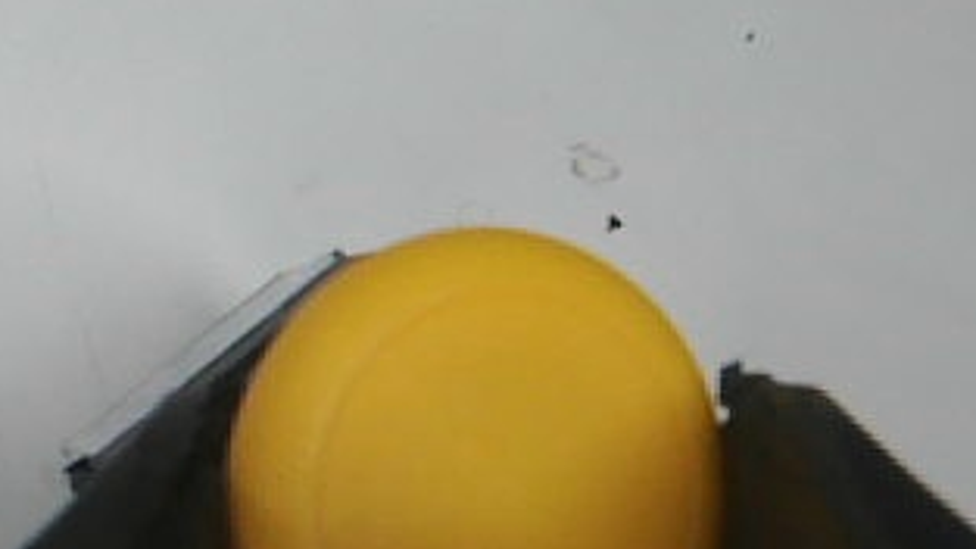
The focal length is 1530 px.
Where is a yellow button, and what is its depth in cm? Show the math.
Pixel: (472, 456)
Opposite edges: (232, 503), (718, 503)
Apparent span = 718 - 232 = 486 px
True span ~ 3.7 cm
Distance from the camera = focal length * true span / apparent span = 1530 * 3.7 / 486 = 11.6 cm
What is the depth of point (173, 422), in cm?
11.4
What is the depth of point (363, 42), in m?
0.24
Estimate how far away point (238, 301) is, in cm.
22.4
